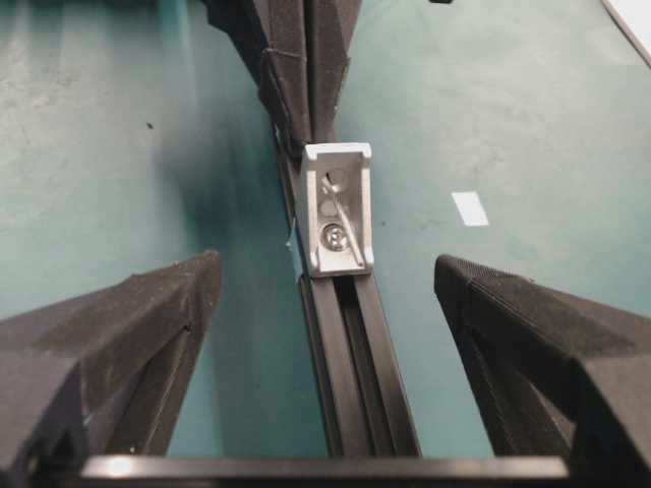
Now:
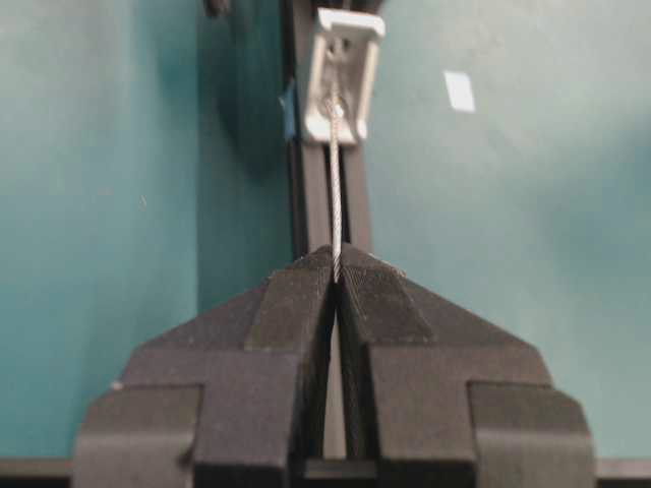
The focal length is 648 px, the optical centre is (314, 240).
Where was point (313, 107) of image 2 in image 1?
[315, 240]
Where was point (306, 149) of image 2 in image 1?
[316, 286]
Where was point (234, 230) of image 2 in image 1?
[255, 382]
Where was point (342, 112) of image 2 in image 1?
[345, 241]
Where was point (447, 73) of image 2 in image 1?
[454, 194]
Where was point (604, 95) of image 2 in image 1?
[621, 190]
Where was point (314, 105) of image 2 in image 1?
[316, 238]
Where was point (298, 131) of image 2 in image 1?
[305, 269]
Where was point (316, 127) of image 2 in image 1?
[322, 261]
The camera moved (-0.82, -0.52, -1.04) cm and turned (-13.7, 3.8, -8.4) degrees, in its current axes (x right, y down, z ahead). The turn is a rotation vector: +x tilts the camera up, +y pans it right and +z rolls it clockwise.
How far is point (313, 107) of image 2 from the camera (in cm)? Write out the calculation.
Match in image 1: (315, 240)
Lens distortion: small
Corrected for the turn = (315, 240) rotated by (13.7, -3.8, 8.4) degrees = (283, 79)
Parallax in x = 283 − 313 = -30 px
Pixels from centre = 283 − 314 = -31 px
Depth = (focal length × move right − pixels from centre × move ahead) ÷ parallax = (648 × (-0.82) − (-31) × (-1.04)) ÷ (-30) = (-531.36 − 32.24) ÷ (-30) = -563.6 ÷ (-30) = 18.8 cm
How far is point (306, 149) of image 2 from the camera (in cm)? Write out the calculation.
Match in image 1: (316, 286)
Lens distortion: small
Corrected for the turn = (316, 286) rotated by (13.7, -3.8, 8.4) degrees = (277, 127)
Parallax in x = 277 − 306 = -29 px
Pixels from centre = 277 − 314 = -37 px
Depth = (focal length × move right − pixels from centre × move ahead) ÷ parallax = (648 × (-0.82) − (-37) × (-1.04)) ÷ (-29) = (-531.36 − 38.48) ÷ (-29) = -569.84 ÷ (-29) = 19.6 cm
